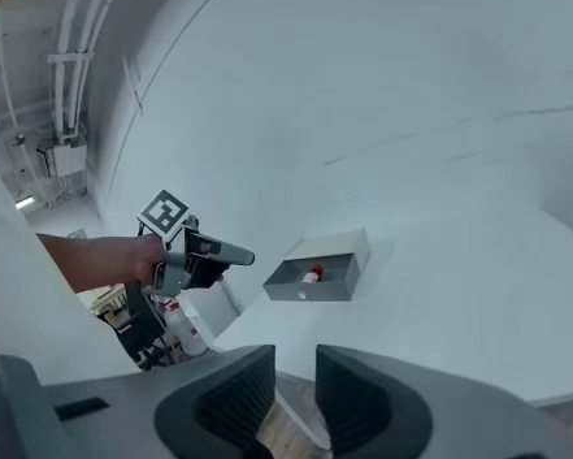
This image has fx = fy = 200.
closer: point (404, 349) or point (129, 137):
Point (404, 349).
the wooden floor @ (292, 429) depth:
0.63 m.
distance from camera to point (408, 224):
0.61 m.
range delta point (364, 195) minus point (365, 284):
0.25 m.
